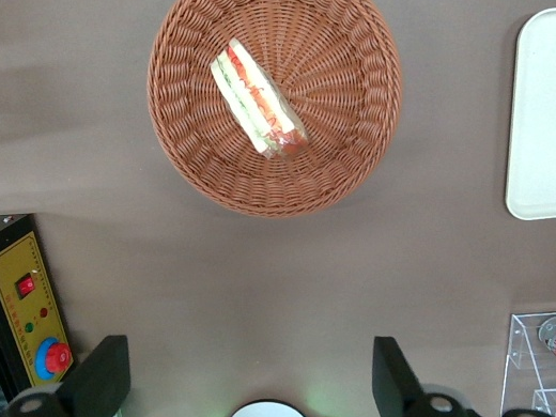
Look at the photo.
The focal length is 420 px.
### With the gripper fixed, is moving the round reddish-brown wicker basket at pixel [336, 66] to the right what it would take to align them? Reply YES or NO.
NO

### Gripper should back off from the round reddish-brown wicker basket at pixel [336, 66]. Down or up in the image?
down

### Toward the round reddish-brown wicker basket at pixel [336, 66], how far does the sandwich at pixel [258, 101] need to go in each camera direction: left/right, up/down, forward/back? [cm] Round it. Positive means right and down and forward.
+9, -6, +7

